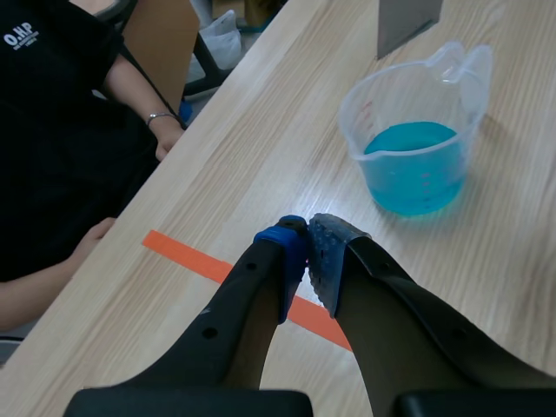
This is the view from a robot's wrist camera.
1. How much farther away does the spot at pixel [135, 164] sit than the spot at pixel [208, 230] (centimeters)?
24.7 cm
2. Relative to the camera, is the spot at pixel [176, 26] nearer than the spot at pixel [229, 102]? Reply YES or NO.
NO
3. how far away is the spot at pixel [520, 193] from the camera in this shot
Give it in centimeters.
25.6 cm
